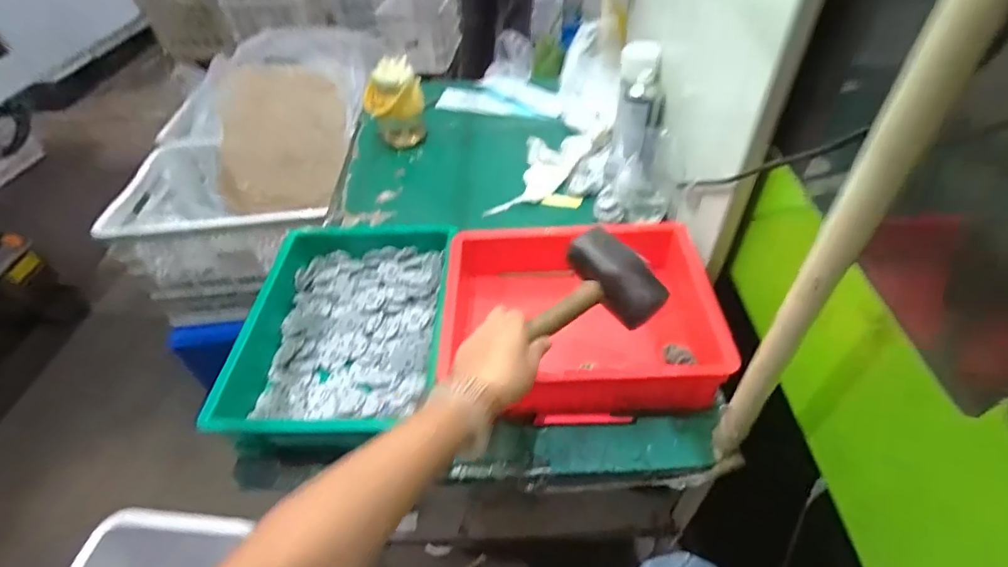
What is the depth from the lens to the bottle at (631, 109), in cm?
92.2
